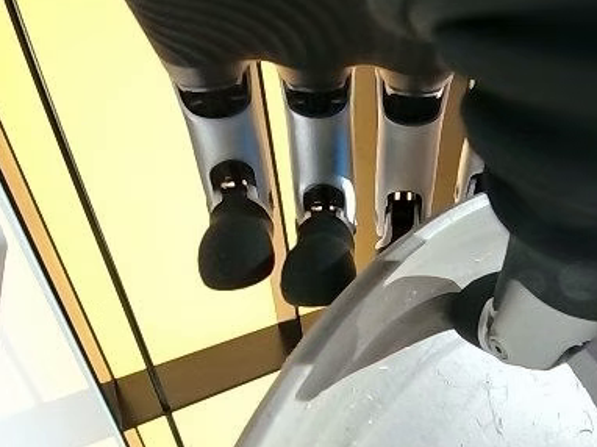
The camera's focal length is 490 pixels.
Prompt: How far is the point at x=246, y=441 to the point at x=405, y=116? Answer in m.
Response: 0.088 m.

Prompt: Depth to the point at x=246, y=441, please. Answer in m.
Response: 0.073 m.

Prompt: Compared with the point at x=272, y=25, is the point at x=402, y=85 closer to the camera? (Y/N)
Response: N.

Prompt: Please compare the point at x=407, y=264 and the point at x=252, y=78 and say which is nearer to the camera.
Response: The point at x=407, y=264.

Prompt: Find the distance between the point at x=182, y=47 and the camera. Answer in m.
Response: 0.095 m.

